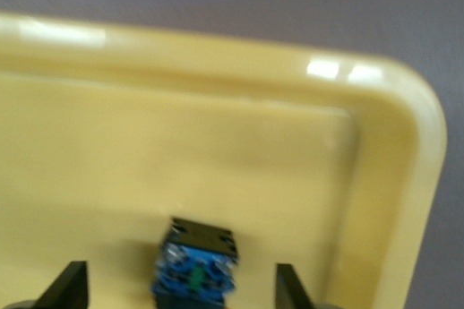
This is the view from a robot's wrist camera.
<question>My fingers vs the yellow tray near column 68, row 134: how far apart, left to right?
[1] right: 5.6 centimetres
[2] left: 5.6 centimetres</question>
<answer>2</answer>
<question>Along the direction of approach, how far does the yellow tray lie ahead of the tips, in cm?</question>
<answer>1.2 centimetres</answer>
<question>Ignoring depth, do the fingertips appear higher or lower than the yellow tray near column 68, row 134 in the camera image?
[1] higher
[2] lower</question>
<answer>2</answer>
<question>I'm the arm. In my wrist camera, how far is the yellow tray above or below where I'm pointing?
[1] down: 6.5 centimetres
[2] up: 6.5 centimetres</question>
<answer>2</answer>
